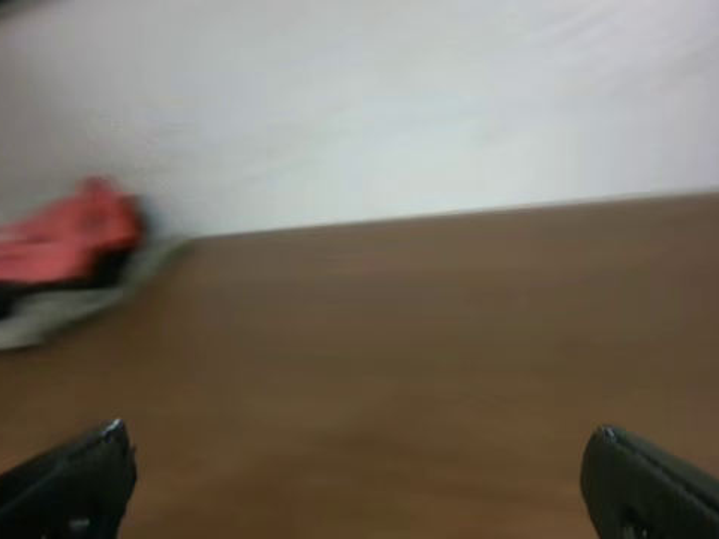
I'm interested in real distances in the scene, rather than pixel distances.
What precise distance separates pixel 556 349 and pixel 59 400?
45.0cm

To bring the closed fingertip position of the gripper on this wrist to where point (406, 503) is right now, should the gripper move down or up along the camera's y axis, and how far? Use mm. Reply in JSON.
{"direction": "down", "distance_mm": 102}

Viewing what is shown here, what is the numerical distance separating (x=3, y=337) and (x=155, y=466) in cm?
34.4

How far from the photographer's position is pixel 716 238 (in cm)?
44.7

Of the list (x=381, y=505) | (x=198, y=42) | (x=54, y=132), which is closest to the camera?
(x=381, y=505)

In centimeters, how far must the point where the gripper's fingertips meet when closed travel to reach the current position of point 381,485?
22.6

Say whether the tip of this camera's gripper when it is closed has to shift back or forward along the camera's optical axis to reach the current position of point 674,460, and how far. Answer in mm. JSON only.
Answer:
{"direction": "back", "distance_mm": 20}

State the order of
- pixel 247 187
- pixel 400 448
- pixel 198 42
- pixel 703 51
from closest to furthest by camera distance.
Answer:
1. pixel 400 448
2. pixel 703 51
3. pixel 198 42
4. pixel 247 187

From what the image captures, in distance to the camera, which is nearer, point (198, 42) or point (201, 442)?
point (201, 442)

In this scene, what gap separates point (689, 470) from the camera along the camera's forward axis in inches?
2.81

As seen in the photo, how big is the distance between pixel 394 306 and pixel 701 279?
262 millimetres

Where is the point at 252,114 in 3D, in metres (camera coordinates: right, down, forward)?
(-0.144, -0.209, 0.653)

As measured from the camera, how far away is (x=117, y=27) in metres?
0.650

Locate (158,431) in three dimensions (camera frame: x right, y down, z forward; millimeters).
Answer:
(-161, 130, 388)

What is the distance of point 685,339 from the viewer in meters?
0.347

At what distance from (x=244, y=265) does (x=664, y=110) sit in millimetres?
519

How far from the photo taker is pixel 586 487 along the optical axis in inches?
3.72

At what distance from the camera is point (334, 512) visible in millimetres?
289

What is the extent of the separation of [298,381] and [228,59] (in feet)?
1.452

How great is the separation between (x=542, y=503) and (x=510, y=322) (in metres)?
0.170

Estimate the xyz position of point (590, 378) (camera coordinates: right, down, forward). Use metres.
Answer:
(0.161, 0.075, 0.336)

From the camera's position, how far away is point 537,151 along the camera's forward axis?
0.569 metres

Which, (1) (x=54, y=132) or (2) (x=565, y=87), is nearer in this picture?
(2) (x=565, y=87)

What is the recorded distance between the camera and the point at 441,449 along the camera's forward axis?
0.311 metres

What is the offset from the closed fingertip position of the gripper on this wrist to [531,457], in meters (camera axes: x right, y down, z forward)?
(0.104, 0.079, 0.197)

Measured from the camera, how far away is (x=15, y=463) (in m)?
0.394
